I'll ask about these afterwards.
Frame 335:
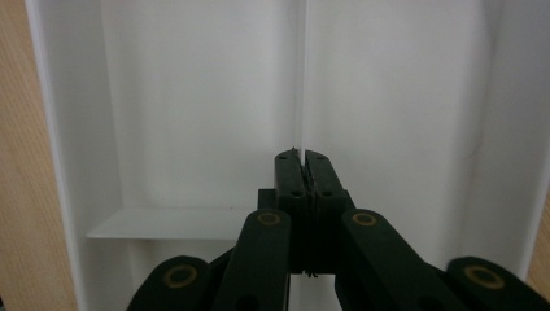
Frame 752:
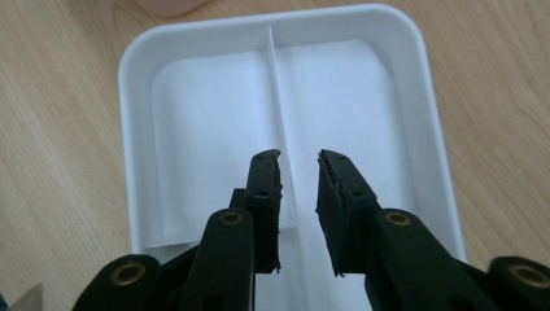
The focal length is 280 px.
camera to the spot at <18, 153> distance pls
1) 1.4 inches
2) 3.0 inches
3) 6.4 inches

3)

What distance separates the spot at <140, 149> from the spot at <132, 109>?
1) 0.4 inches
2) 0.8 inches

2)

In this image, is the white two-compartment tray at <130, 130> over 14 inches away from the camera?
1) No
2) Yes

1)

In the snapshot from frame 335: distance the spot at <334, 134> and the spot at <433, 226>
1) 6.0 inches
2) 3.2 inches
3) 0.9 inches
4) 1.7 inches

2)

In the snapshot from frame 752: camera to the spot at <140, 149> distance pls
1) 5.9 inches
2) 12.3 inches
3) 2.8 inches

1)

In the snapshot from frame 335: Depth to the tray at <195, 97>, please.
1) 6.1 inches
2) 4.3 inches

1)

